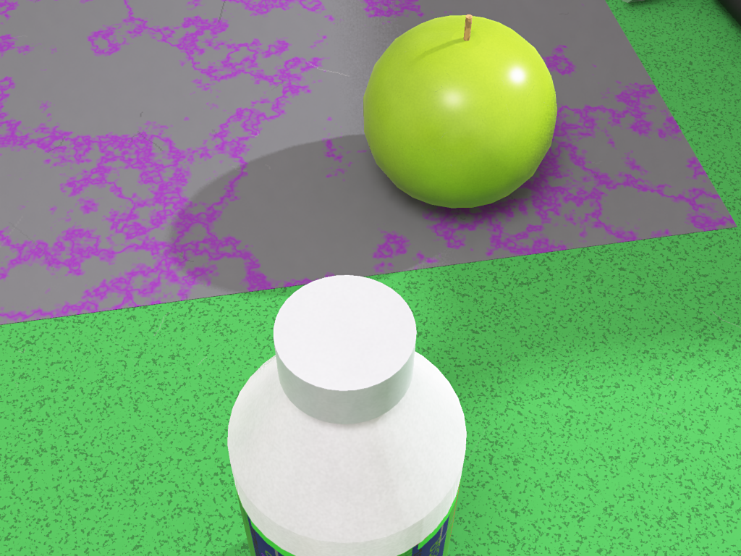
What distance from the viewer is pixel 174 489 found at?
1.040 ft

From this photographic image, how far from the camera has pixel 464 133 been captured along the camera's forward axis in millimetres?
349

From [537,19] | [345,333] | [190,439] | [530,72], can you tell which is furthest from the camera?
[537,19]

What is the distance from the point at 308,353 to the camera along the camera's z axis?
191 mm

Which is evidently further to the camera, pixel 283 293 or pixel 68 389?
pixel 283 293

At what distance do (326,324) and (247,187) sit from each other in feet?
0.73

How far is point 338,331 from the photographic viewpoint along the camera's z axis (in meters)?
0.20

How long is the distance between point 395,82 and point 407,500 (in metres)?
0.20

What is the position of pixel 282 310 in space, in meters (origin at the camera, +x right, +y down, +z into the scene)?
(-0.019, 0.007, 0.198)

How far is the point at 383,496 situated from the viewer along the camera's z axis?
20.6cm

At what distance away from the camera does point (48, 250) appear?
15.16 inches

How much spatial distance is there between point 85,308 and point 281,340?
19.7 cm

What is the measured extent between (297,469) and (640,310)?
8.13 inches

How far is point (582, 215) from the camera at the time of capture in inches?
15.75

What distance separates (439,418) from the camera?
0.21 metres

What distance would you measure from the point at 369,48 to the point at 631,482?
0.26 m

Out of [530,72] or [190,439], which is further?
[530,72]

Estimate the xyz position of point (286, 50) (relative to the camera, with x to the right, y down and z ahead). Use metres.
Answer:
(-0.043, -0.116, 0.472)

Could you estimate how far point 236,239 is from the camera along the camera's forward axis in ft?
1.28

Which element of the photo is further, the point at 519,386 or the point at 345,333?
the point at 519,386

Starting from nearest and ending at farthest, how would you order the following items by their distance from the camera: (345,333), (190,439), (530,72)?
(345,333) < (190,439) < (530,72)

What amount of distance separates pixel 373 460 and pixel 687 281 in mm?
221

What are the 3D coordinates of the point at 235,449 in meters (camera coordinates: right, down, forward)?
(-0.032, 0.041, 0.219)
